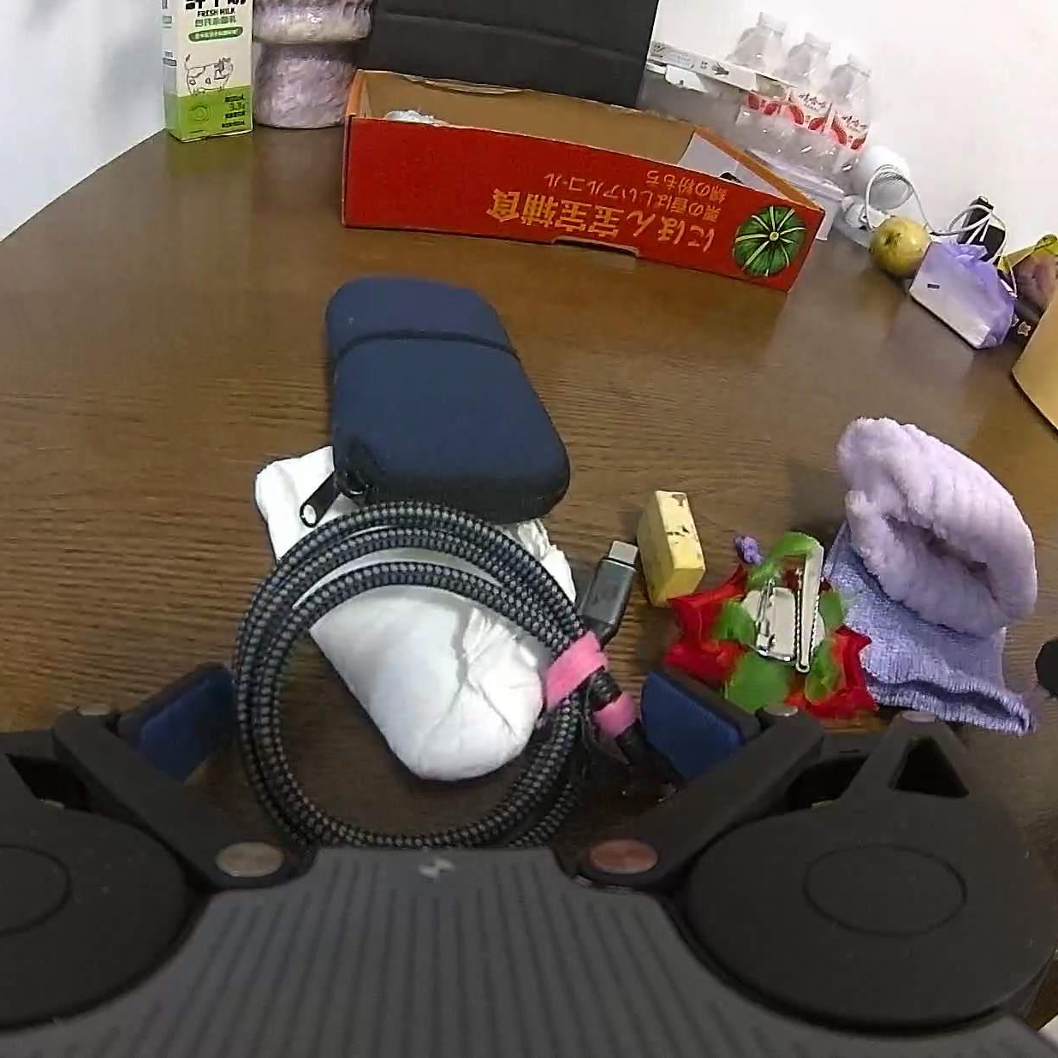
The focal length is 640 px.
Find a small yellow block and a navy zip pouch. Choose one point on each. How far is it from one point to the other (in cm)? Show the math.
Small yellow block: at (667, 537), depth ≈ 18.2 cm
Navy zip pouch: at (439, 414), depth ≈ 18.9 cm
Offset in the image plane ≈ 7.7 cm
Depth offset = 18.9 - 18.2 = 0.7 cm
Total distance = sqrt(offset in the image plane^2 + depth offset^2) = sqrt(7.7^2 + 0.7^2) = 7.7 cm
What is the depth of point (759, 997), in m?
0.037
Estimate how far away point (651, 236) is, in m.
0.368
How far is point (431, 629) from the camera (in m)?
0.161
